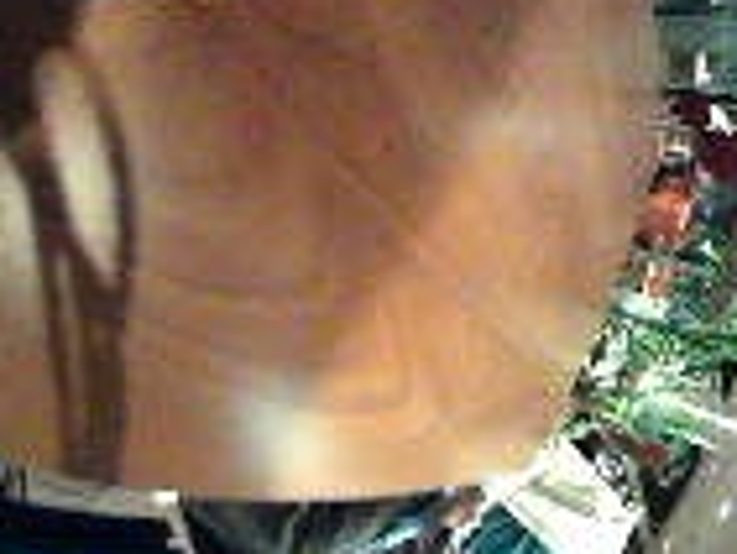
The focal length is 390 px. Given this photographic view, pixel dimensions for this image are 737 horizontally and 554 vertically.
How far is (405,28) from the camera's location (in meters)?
0.112

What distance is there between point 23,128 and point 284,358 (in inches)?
3.87

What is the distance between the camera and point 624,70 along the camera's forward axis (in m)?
0.305

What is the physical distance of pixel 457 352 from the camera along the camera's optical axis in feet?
0.713

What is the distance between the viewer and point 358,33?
0.102m

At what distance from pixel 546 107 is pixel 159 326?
0.725ft

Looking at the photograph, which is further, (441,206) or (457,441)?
(457,441)

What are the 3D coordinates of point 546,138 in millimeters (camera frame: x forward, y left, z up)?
(213, -108, 81)

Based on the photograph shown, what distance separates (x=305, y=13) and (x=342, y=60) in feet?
0.059

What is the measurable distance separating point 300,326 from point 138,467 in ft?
0.222

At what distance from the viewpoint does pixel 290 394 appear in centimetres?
13.7

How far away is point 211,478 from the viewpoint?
0.126 metres

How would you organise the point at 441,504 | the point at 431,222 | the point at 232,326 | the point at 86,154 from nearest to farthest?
the point at 86,154 < the point at 232,326 < the point at 431,222 < the point at 441,504

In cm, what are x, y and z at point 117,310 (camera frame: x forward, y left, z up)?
(8.6, 6.0, -1.0)

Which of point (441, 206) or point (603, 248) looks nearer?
point (441, 206)

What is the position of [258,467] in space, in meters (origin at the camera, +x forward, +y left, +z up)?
(0.140, 0.040, -0.072)

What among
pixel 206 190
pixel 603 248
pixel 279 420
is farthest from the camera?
pixel 603 248

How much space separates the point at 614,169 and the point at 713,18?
158.9cm

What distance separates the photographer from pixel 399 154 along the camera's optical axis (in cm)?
13.2

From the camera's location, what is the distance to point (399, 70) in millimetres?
118

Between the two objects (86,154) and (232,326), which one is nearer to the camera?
(86,154)

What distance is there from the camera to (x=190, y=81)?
0.254ft

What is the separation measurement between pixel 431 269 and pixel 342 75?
0.093m
